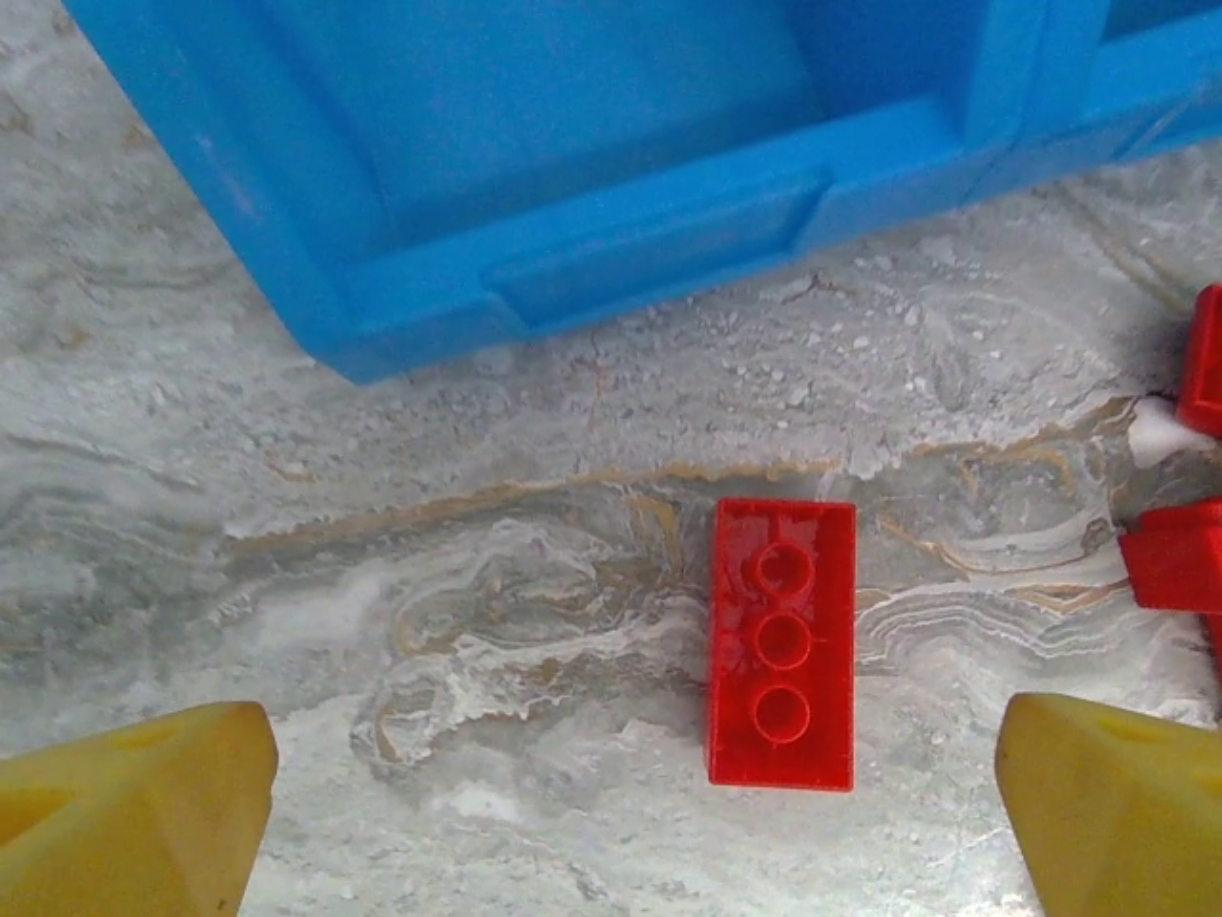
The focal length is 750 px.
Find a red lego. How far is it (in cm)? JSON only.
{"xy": [783, 554], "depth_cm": 17.5}
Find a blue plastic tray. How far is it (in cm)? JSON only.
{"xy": [440, 180], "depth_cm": 21.0}
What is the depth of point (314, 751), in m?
0.191
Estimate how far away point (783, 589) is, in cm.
17.4
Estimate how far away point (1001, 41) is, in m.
0.137
